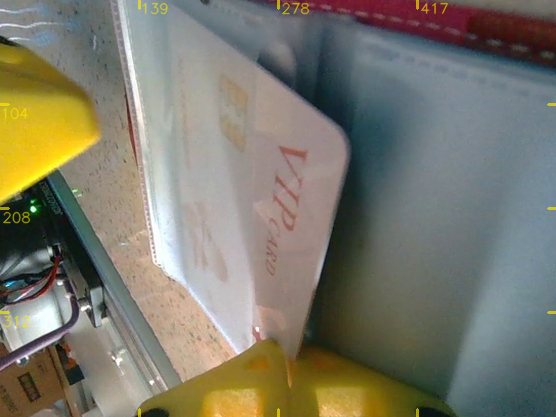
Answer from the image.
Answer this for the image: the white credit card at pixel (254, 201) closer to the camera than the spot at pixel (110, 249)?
Yes

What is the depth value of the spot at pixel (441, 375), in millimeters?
71

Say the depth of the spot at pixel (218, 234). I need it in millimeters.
95

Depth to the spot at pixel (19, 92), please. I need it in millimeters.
101

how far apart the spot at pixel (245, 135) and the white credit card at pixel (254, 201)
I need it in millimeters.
12

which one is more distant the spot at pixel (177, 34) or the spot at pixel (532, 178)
spot at pixel (177, 34)

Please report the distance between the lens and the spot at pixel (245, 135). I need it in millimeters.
71

